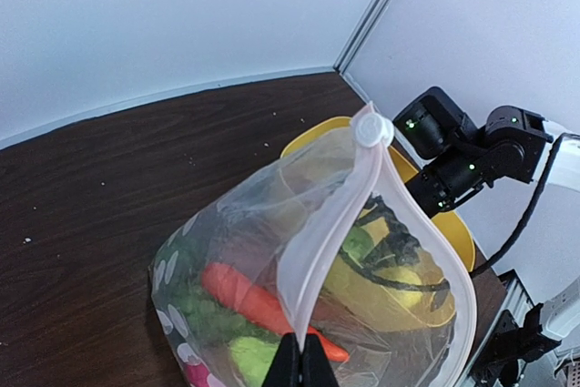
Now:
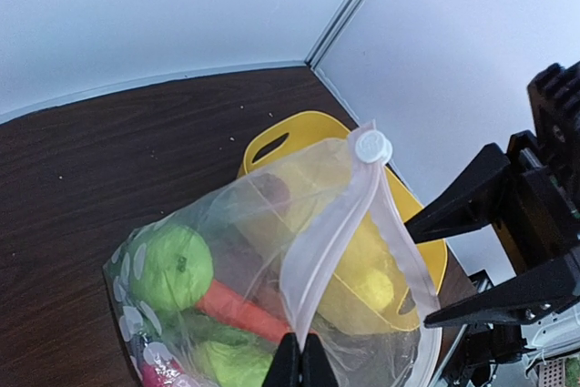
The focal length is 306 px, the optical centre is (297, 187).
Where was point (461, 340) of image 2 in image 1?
[489, 338]
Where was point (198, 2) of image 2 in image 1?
[227, 14]
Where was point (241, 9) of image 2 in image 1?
[269, 19]
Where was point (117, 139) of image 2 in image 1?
[155, 147]
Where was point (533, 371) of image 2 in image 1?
[561, 371]
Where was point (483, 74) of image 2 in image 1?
[507, 73]
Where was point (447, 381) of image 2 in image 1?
[475, 380]
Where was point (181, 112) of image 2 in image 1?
[216, 120]
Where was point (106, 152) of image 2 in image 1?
[145, 159]
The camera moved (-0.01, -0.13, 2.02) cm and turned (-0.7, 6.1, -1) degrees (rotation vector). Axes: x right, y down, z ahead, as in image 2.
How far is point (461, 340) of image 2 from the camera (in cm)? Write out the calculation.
In image 1: (489, 338)
Lens distortion: too large to triangulate
Estimated depth ~ 49.6 cm
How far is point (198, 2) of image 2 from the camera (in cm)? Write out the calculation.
In image 1: (227, 14)
Lens distortion: too large to triangulate
Estimated depth ~ 42.9 cm
